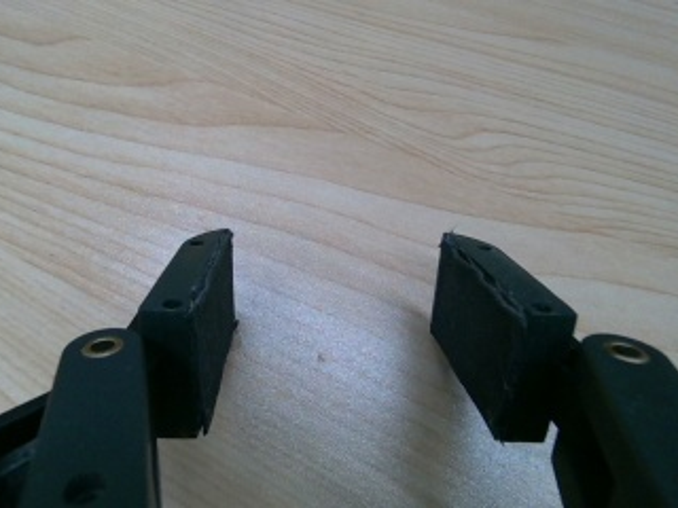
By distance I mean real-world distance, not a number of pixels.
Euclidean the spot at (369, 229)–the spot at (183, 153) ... 0.061 m
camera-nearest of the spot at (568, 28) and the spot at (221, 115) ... the spot at (221, 115)
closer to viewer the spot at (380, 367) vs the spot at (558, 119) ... the spot at (380, 367)
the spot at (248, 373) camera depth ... 0.100 m
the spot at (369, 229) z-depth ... 0.126 m
